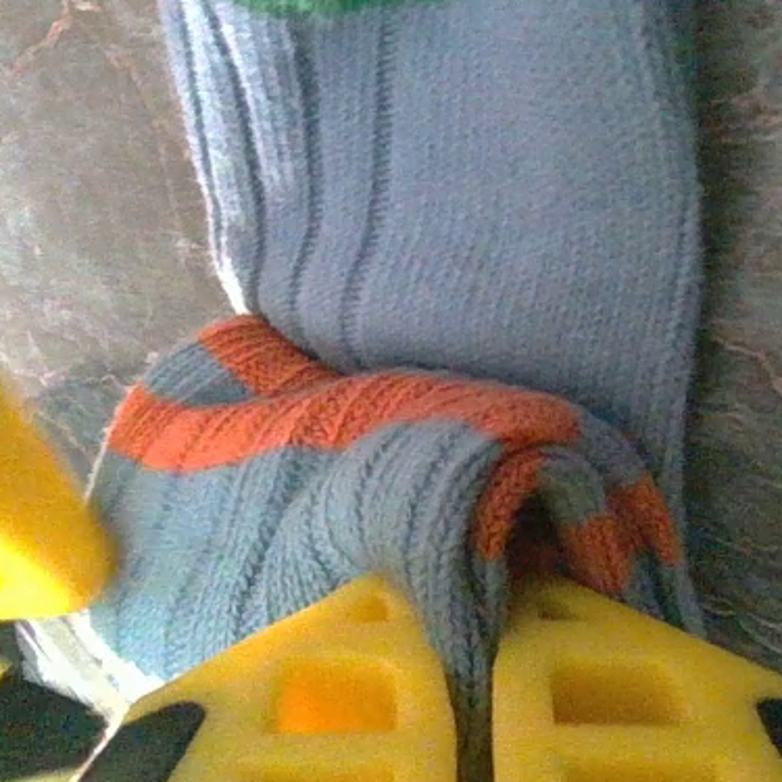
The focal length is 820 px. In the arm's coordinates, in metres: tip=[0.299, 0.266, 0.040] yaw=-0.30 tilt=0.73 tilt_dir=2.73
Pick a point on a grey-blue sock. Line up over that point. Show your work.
Grey-blue sock: pixel (451, 228)
Where the gripper would land: (598, 515)
Error right in the picture ≈ -0.015 m
Error up in the picture ≈ 0.039 m
Picture right, in the arm's axes = (cos(yaw), sin(yaw)) = (cos(-0.30), sin(-0.30)) = (0.955, -0.296)
Picture up, in the arm's axes = (-sin(yaw), cos(yaw)) = (0.296, 0.955)
Move = error right × picture right + error up × picture up = -0.015 × (0.955, -0.296) + 0.039 × (0.296, 0.955) = (-0.003, 0.042) m
Target = tip + move = (0.299, 0.266) + (-0.003, 0.042) = (0.296, 0.308) m
Length of the move = √((-0.003)² + 0.042²) = 0.042 m
Lined up before moving (within 0.02 m)? 0.042 ≥ 0.02, so no
